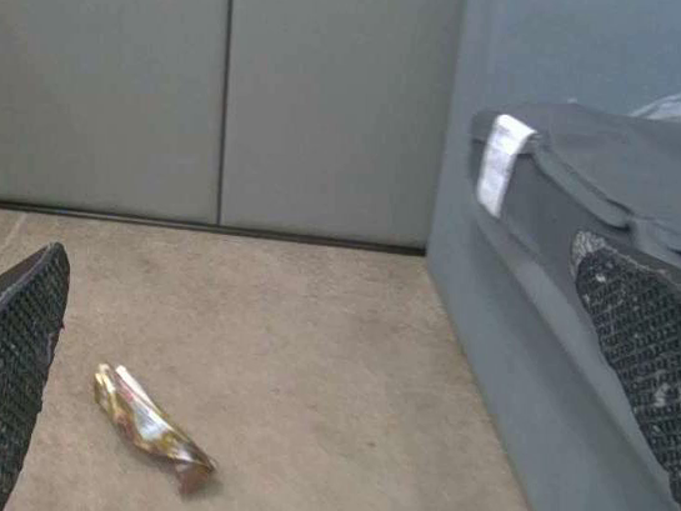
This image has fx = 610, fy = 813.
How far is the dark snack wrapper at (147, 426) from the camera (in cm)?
68.0
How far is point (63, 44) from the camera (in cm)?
100.3
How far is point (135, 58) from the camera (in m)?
1.01
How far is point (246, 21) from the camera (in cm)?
98.4
